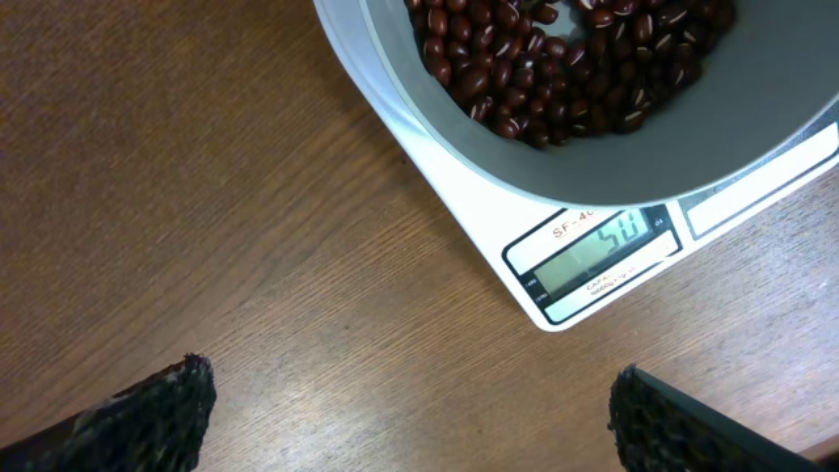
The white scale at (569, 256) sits 11.2 cm from the gripper's fingertips.
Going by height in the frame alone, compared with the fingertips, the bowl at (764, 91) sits higher.
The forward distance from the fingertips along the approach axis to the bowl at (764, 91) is 3.8 cm.
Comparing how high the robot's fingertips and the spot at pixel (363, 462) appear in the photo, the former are higher.
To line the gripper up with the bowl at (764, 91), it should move 8.5 cm to the right and 5.9 cm up.
